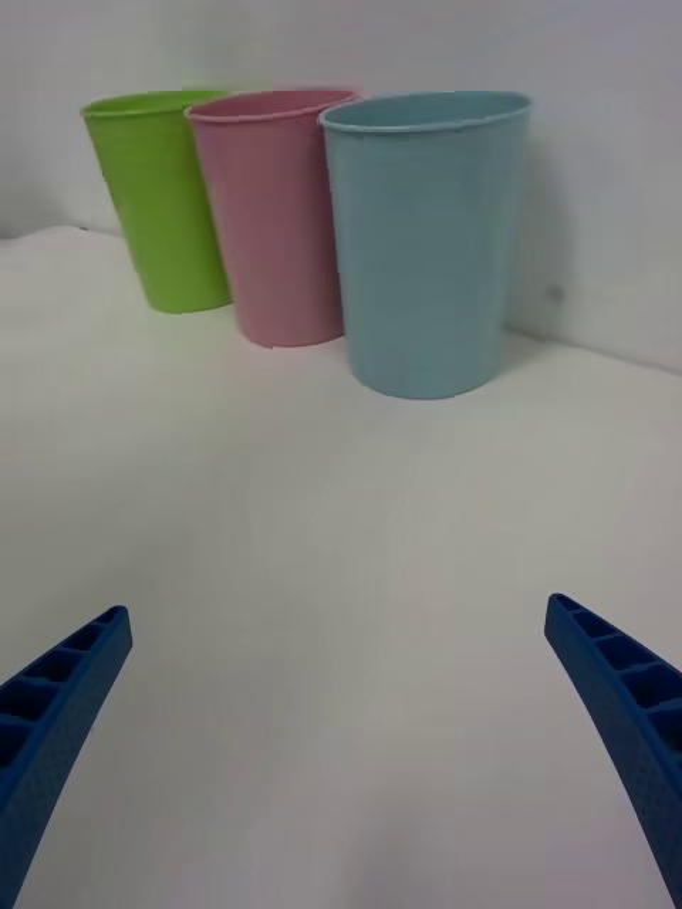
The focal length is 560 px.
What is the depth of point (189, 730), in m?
0.289
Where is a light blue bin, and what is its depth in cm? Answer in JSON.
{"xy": [425, 216], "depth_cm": 40.9}
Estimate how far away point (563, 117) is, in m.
0.457
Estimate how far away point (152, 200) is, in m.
0.605
